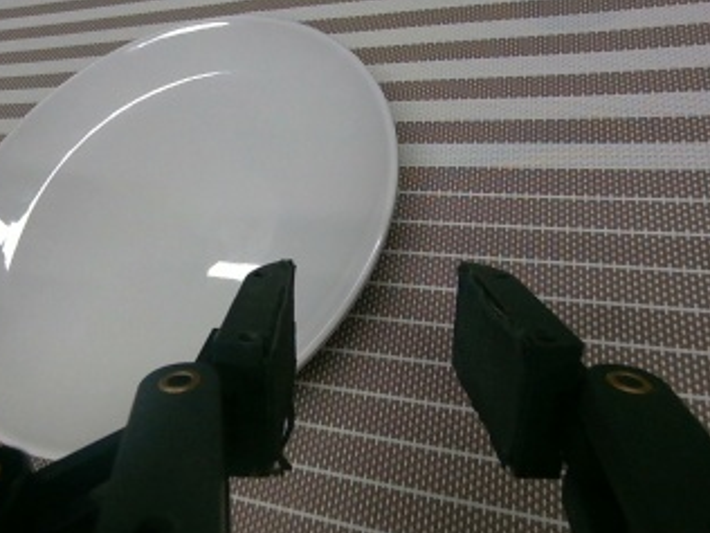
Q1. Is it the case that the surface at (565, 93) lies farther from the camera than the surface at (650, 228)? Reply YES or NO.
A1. YES

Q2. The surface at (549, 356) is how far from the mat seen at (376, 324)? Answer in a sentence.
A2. It comes to 9.9 centimeters.

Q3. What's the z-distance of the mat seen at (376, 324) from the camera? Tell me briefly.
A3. 16.6 centimeters, roughly.

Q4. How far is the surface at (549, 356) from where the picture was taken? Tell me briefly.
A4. Depth: 7.0 centimeters.

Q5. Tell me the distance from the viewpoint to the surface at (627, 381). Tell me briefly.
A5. Depth: 6.9 centimeters.

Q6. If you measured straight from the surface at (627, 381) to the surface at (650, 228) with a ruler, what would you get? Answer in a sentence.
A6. It's about 11.0 centimeters.

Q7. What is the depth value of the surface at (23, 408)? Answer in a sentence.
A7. Its depth is about 16.5 centimeters.

